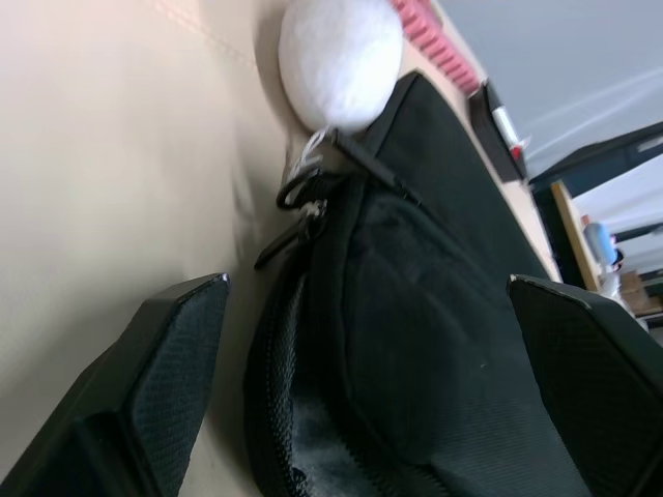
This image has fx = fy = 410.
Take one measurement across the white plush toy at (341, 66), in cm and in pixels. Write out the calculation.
Actual size ≈ 5.1 cm
Edges: (280, 66), (399, 66)
Apparent size = 399 − 280 = 119 px
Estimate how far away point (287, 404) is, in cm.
9.1
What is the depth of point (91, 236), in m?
0.09
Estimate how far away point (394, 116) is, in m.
0.19
